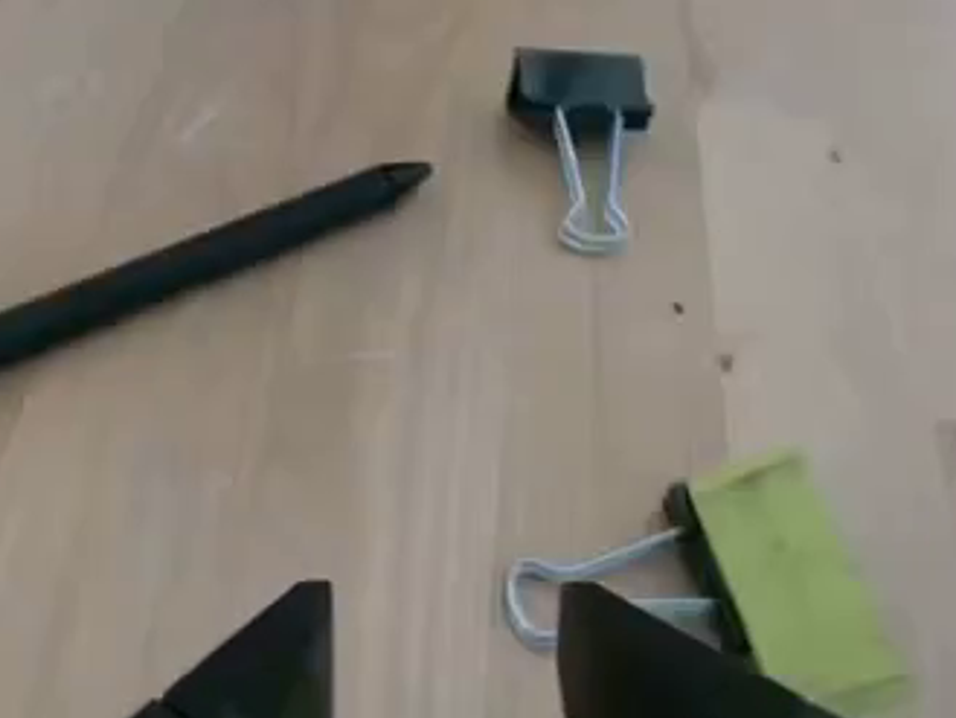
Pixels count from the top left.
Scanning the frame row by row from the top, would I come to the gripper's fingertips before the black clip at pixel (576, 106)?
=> Nope.
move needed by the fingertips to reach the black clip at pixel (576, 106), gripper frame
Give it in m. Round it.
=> Right 0.04 m, up 0.06 m, forward 0.15 m.
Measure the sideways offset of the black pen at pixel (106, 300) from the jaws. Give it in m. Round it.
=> Left 0.06 m.
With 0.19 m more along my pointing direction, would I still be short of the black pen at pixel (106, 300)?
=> Nope.
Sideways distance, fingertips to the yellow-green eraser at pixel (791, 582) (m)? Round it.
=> Right 0.06 m.
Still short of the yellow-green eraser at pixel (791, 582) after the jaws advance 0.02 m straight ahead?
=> Yep.
